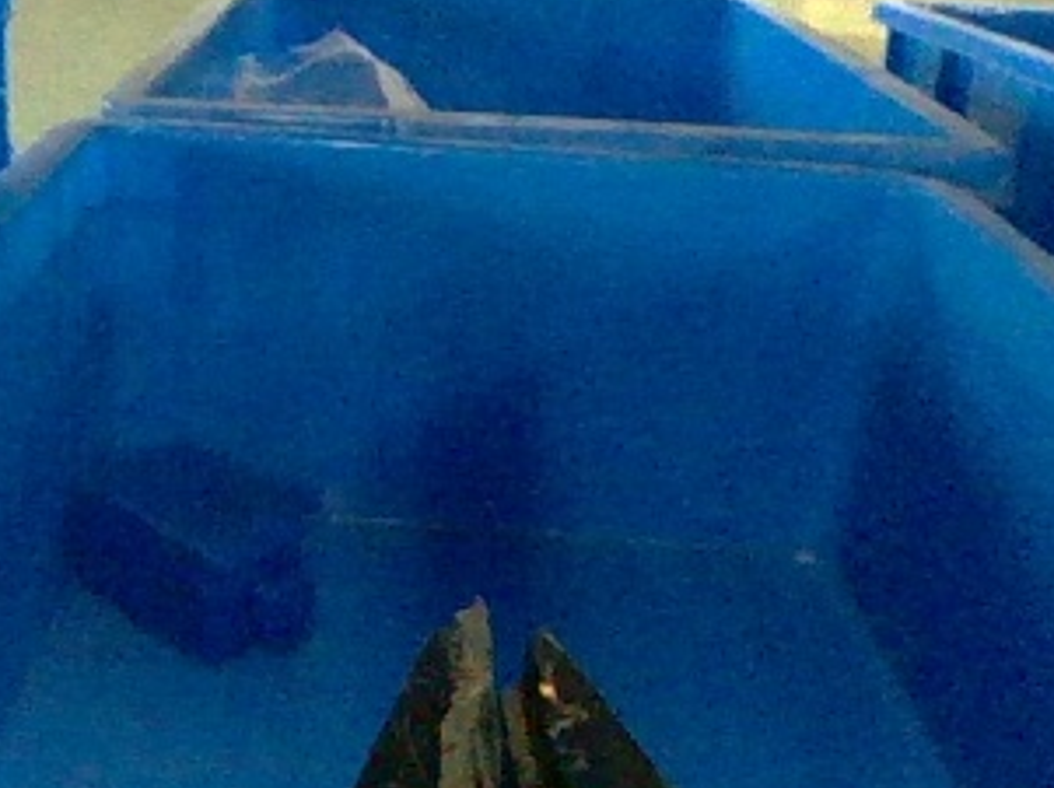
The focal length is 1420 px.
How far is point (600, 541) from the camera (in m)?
0.554
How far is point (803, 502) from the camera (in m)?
0.544
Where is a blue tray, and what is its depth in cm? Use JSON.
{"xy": [674, 71], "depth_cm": 96.6}
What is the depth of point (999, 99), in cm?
77.3
